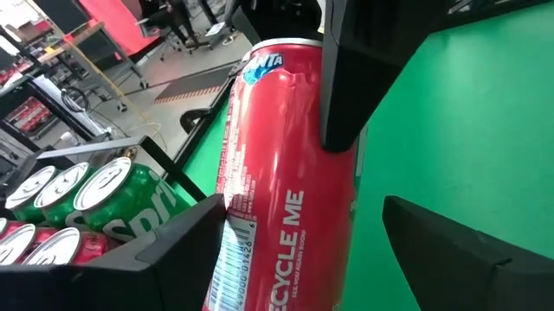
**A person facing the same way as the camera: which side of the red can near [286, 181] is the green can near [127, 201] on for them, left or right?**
left

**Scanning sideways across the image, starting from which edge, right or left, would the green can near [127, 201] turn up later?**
right

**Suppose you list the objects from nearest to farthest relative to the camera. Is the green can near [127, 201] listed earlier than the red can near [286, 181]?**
no

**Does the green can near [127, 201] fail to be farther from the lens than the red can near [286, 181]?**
no

